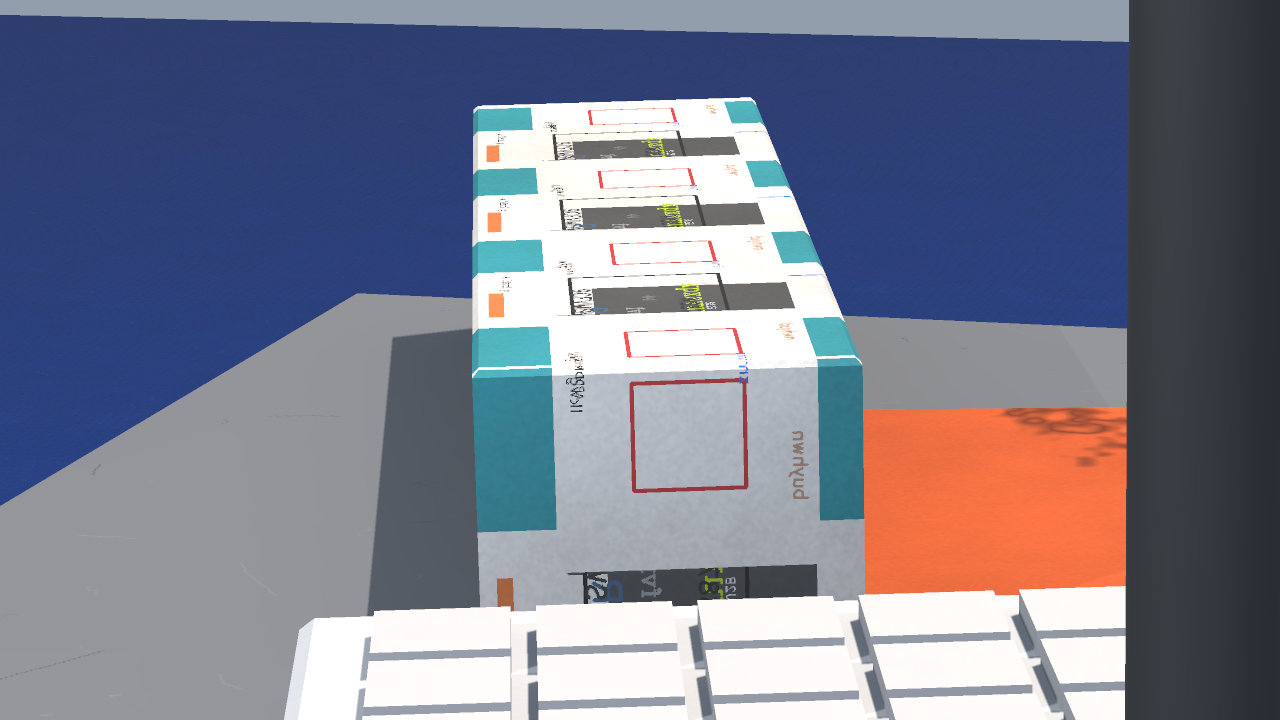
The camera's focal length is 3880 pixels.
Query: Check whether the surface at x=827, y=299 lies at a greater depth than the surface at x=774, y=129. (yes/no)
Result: no
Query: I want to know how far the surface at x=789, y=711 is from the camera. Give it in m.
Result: 0.417
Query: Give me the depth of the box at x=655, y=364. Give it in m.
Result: 0.479
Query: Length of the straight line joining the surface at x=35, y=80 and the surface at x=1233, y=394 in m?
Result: 4.613
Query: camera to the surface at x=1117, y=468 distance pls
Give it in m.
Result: 0.570
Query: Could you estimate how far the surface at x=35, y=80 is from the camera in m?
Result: 4.805
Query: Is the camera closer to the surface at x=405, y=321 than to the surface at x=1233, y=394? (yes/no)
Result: no
